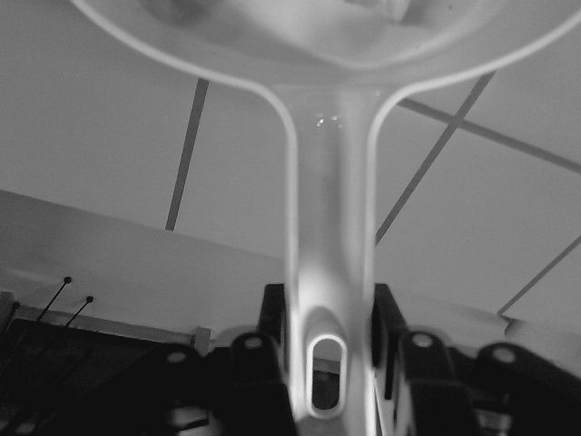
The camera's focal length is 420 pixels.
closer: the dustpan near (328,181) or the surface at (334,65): The dustpan near (328,181).
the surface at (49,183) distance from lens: 17in.
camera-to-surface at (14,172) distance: 17in.
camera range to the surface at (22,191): 17in.
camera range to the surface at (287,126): 6in.
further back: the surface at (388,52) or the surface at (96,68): The surface at (96,68).
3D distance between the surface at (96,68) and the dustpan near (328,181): 12in.
